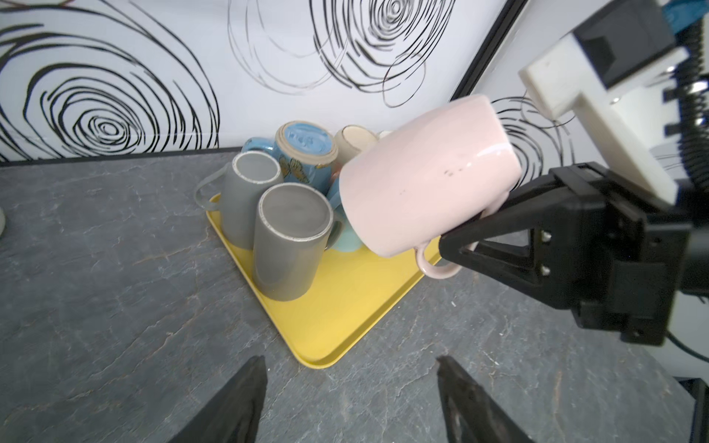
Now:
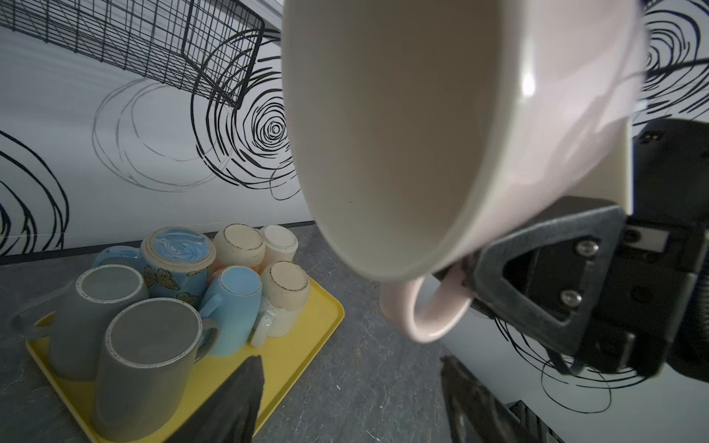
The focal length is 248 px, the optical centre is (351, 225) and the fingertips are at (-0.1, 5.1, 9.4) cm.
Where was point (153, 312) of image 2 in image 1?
[291, 194]
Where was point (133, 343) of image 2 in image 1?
[279, 218]
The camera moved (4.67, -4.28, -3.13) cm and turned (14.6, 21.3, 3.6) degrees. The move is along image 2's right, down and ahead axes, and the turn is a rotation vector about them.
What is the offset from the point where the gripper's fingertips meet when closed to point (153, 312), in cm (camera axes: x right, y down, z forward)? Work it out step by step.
Same point in image 1: (291, 194)
Lens distortion: small, but non-square pixels can throw off triangulation
Estimated depth: about 25.2 cm
Right of the camera: about -20.2 cm
Down from the camera: about 8.3 cm
Offset = (right, down, depth) - fingertips = (-20.2, 8.3, 25.2) - (-0.1, 5.1, 9.4) = (-20.1, 3.2, 15.8) cm
Would the fingertips close on that exact spot? no
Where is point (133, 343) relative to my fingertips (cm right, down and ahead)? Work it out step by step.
Same point in image 1: (279, 218)
Lens distortion: small, but non-square pixels can throw off triangulation
Estimated depth: about 22.4 cm
Right of the camera: about -19.8 cm
Down from the camera: about 10.0 cm
Offset = (right, down, depth) - fingertips = (-19.8, 10.0, 22.4) - (-0.1, 5.1, 9.4) = (-19.7, 4.9, 13.0) cm
Would the fingertips close on that exact spot? no
